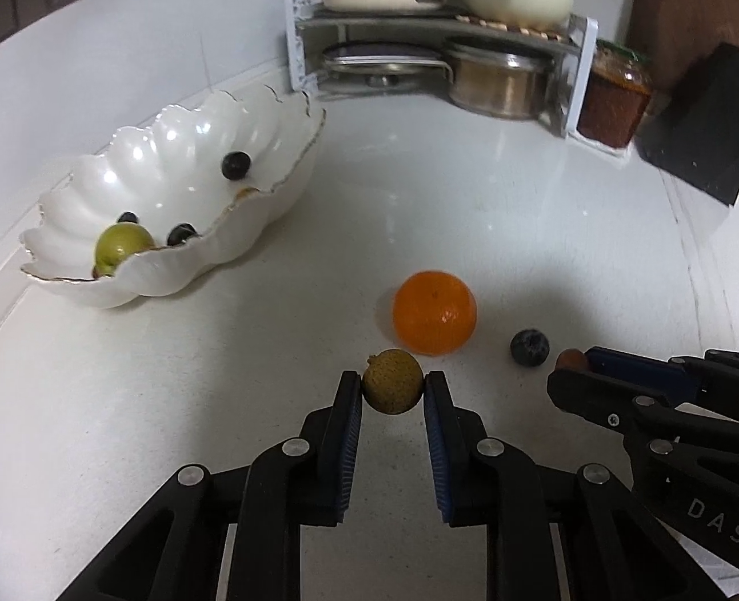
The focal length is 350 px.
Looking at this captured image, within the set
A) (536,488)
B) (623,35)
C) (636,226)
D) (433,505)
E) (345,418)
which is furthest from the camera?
(623,35)

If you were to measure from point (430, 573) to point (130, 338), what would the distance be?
0.230 metres

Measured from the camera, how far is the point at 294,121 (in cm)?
28.1

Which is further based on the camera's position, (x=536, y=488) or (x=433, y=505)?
(x=433, y=505)

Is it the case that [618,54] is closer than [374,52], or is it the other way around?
[618,54]

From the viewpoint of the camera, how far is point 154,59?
286 millimetres

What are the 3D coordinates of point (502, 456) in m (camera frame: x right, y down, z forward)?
(0.031, 0.037, 0.073)

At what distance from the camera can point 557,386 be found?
126 mm

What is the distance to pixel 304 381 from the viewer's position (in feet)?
0.604

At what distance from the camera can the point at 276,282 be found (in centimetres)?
23.0

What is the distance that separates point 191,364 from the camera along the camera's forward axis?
191 mm

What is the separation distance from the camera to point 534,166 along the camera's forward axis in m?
0.321

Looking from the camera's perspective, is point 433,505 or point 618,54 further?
point 618,54

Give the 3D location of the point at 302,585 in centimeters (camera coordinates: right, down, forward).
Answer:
(-3.2, 12.7, 11.7)

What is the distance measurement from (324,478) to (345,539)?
0.087m

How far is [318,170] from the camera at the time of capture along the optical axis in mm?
320

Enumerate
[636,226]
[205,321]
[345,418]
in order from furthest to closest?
[636,226]
[205,321]
[345,418]

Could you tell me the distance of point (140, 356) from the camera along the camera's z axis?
195 millimetres

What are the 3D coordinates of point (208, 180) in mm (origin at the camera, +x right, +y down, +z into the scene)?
(-160, -116, 307)

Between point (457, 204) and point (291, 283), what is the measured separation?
0.150m

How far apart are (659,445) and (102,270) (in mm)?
297

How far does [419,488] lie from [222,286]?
0.179 meters

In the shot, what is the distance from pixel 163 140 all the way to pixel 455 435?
0.401m
